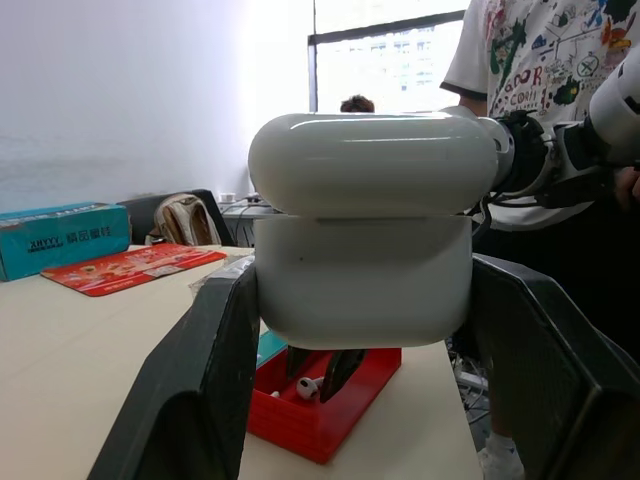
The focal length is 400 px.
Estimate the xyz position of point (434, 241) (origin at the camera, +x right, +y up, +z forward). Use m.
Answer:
(0.025, 0.000, 0.085)

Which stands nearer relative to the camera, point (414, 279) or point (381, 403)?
point (414, 279)

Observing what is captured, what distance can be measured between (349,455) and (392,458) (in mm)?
29

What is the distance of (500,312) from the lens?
80mm

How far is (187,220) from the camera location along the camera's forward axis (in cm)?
114.1

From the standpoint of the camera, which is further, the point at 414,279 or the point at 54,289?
the point at 54,289

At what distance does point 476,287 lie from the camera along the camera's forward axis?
9.2 centimetres

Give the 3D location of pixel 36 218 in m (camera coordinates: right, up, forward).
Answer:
(-0.539, 0.047, 0.743)

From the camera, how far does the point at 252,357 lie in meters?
0.087

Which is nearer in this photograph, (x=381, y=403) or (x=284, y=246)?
(x=284, y=246)

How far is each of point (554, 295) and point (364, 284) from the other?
36 millimetres

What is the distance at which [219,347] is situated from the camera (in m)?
0.064

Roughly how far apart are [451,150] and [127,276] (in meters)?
0.719

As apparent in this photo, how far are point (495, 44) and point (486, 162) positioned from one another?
2.593 feet

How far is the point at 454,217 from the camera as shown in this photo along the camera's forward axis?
0.280 feet

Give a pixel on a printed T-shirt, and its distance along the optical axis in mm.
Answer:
(540, 60), 637 mm

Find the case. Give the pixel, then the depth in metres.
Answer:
(366, 269), 0.086 metres

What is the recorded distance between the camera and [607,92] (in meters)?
0.304

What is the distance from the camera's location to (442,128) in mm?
74
